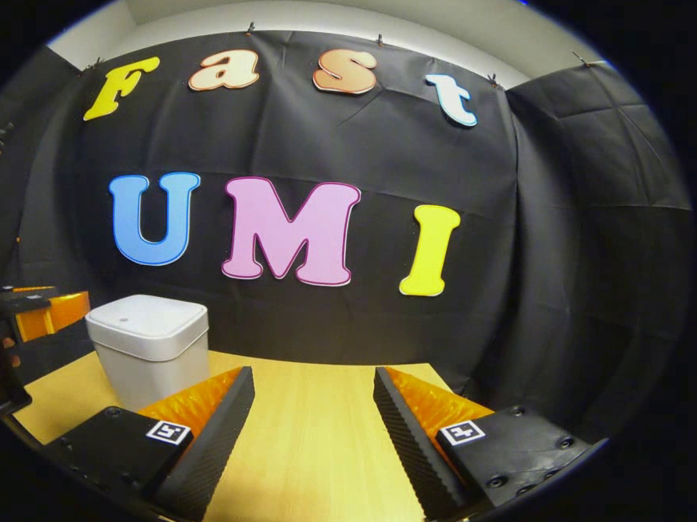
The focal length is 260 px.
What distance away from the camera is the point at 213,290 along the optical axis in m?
0.669

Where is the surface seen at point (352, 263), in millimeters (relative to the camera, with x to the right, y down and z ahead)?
(13, 9, 728)

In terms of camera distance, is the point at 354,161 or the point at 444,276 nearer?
the point at 354,161

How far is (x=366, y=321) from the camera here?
788 millimetres

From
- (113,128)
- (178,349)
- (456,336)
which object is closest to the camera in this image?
(178,349)

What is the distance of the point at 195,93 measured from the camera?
1.729 ft

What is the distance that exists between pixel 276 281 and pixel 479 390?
99.5cm

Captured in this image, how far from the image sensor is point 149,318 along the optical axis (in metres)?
0.321

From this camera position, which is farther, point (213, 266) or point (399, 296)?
point (399, 296)

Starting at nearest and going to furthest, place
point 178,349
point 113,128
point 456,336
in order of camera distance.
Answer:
point 178,349
point 113,128
point 456,336

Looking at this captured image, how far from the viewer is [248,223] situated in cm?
63.4

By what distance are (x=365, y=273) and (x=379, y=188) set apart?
279mm

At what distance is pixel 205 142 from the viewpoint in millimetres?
569

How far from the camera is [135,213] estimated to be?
1.812ft

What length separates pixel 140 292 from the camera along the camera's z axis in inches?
24.60

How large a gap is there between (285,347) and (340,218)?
1.626 feet

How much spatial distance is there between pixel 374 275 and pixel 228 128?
655mm

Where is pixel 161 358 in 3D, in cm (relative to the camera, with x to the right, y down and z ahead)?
(-27.6, 17.3, 28.3)

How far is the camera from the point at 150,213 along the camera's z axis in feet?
1.861

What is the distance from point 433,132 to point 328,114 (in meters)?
0.347

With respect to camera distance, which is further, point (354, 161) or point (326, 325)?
point (326, 325)

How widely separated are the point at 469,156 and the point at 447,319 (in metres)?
0.650

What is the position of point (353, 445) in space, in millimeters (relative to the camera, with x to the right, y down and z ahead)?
(35, 466, 430)
